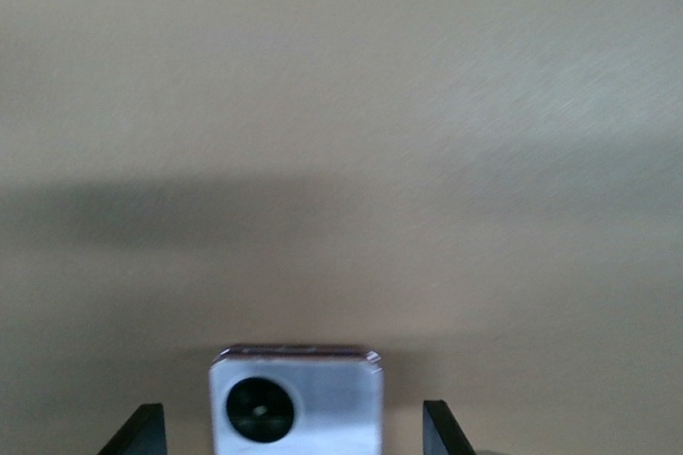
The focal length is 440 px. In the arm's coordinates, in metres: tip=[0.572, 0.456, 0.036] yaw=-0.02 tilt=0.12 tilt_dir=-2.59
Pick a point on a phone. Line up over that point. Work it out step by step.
Phone: pixel (296, 435)
Going straight down, the gripper lands at: (302, 381)
Error right in the picture ≈ -0.003 m
Error up in the picture ≈ -0.027 m
Picture right, in the arm's axes = (cos(yaw), sin(yaw)) = (cos(-0.02), sin(-0.02)) = (1.000, -0.020)
Picture up, in the arm's axes = (-sin(yaw), cos(yaw)) = (0.020, 1.000)
Move = error right × picture right + error up × picture up = -0.003 × (1.000, -0.020) + (-0.027) × (0.020, 1.000) = (-0.004, -0.027) m
New position = tip + move = (0.572, 0.456) + (-0.004, -0.027) = (0.568, 0.429) m
Length of the move = √((-0.004)² + (-0.027)²) = 0.027 m
Lined up before moving (within 0.02 m)? 0.027 ≥ 0.02, so no
